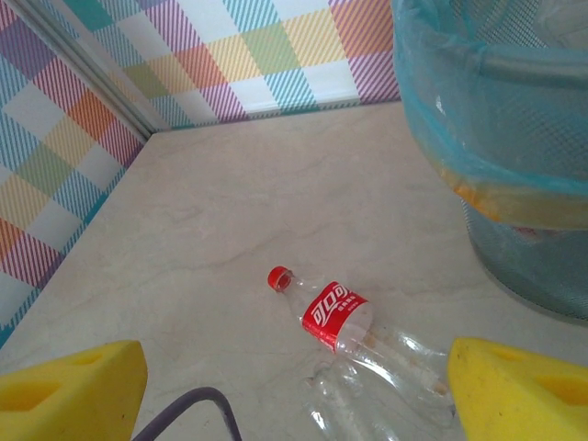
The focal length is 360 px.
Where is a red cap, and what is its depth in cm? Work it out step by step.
Position in the image: (278, 279)
Edges: (272, 288), (286, 268)
Apparent span = sqrt((286 - 272)**2 + (288 - 268)**2) = 24 px
Real span ~ 3.0 cm
Depth = focal length * real span / apparent span = 360 * 3.0 / 24 = 45.0 cm
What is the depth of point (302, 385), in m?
0.40
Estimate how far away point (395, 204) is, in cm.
48.5
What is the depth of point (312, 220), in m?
0.53
